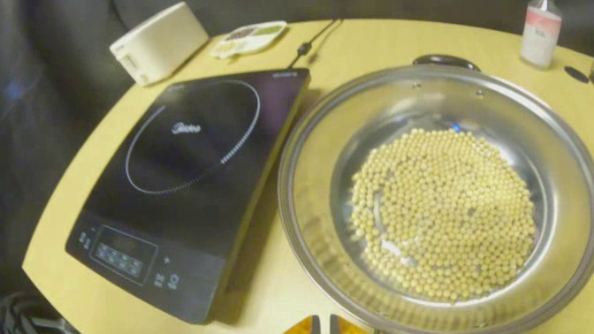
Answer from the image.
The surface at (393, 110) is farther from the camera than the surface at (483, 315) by 13.9 cm.
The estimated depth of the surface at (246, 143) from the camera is 27.9 cm.
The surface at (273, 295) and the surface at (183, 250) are 9.1 cm apart.
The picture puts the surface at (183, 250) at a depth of 21.5 cm.
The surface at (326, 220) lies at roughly 22.8 cm from the camera.
